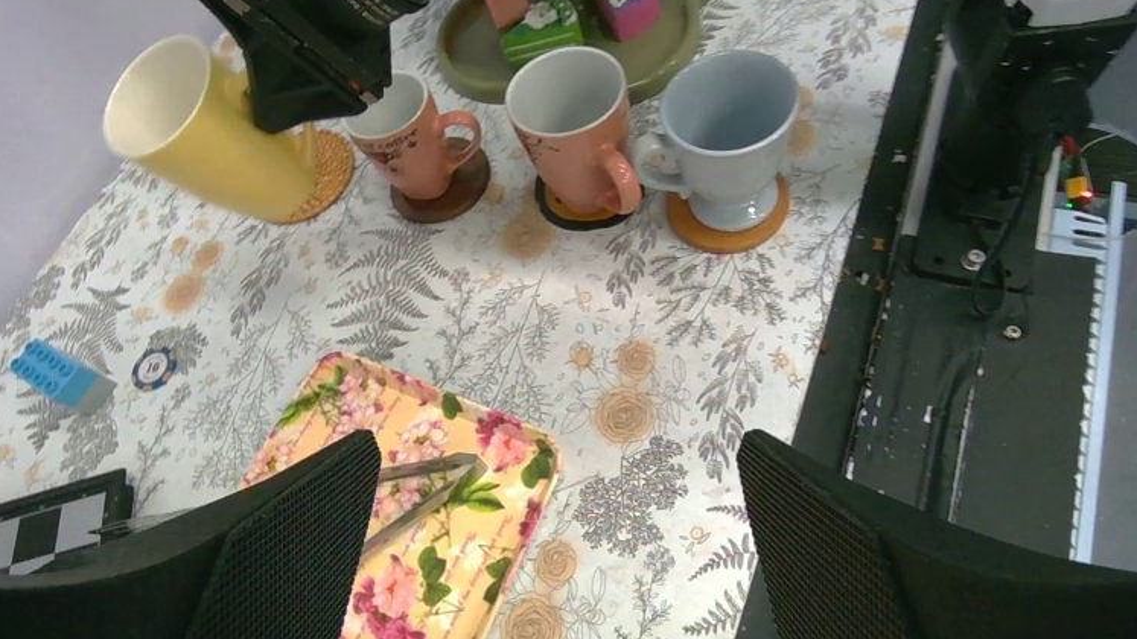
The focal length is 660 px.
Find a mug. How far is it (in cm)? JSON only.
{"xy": [731, 98], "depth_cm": 43.5}
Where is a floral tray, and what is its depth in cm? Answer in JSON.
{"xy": [431, 584], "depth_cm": 41.6}
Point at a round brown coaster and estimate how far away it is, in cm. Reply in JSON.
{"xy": [422, 210], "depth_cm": 54.8}
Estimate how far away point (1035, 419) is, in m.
0.39
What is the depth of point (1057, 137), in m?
0.38
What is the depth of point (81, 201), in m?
0.65
